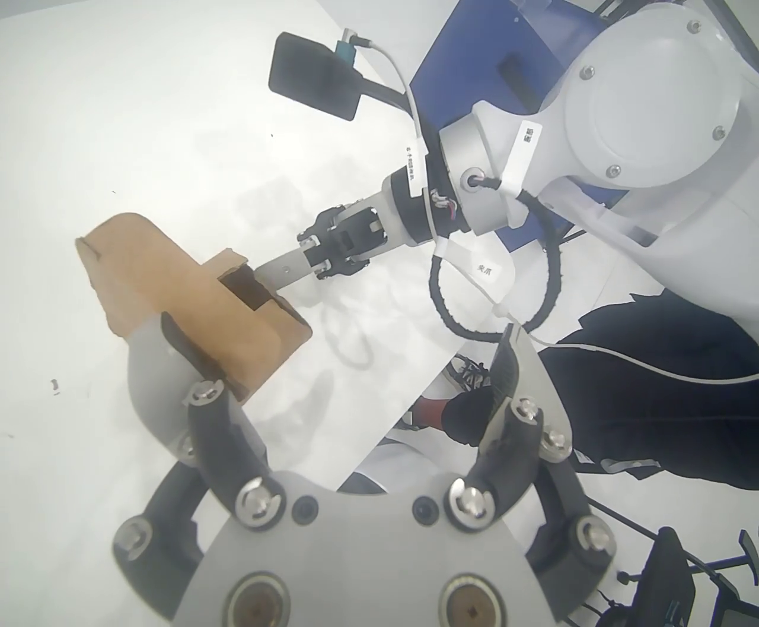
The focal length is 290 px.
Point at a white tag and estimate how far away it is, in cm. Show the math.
Location: (415, 151)
Endpoints: (415, 139), (418, 196)
Span in the image = √((418 - 415)² + (196 - 139)²) = 57 px
Actual span ≈ 3.1 cm
Distance from the camera = focal length × actual span / span in the image = 290 × 3.1 / 57 = 15.8 cm
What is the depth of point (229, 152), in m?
0.30
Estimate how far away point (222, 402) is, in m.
0.07
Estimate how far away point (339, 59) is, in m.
0.15
